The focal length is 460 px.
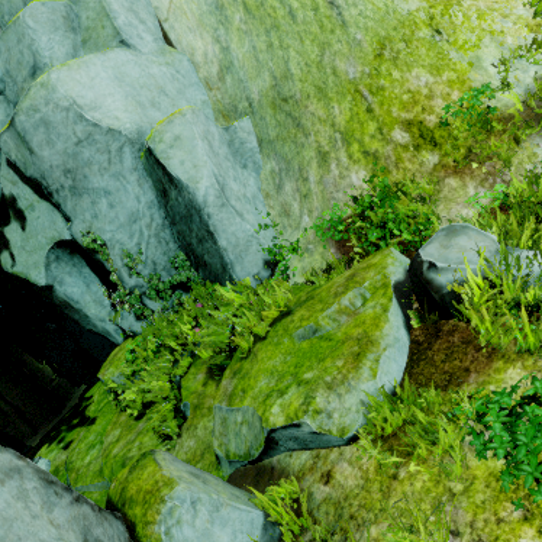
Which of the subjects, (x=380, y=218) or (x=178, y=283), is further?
(x=178, y=283)

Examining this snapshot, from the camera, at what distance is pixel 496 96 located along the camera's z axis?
6433 millimetres

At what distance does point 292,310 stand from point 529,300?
2.29m

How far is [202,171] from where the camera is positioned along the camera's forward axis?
6.86 meters

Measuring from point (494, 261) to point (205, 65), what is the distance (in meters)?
6.11

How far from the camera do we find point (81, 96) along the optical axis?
22.5ft

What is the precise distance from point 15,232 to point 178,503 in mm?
7189

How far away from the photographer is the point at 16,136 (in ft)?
23.7

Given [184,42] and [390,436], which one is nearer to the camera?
[390,436]

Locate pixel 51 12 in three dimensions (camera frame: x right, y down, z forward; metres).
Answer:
(-3.53, -4.11, 7.28)

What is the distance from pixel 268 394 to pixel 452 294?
175 cm

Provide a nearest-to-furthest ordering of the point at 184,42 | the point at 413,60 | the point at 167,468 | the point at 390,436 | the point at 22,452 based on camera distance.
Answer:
the point at 167,468
the point at 390,436
the point at 413,60
the point at 184,42
the point at 22,452

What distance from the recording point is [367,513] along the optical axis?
3.01 m

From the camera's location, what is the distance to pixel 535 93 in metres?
6.17

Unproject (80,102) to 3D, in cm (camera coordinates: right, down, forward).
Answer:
(-289, -253, 684)

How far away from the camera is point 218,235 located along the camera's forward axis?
23.5ft

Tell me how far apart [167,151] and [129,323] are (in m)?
3.53

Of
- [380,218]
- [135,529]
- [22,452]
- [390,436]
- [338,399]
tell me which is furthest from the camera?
[22,452]

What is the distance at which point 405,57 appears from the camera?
272 inches

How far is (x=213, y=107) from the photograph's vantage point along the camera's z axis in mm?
8044

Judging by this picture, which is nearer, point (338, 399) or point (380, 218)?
point (338, 399)

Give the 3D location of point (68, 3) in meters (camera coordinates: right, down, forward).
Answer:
(-3.34, -4.36, 7.51)

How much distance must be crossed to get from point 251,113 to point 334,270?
3.07m
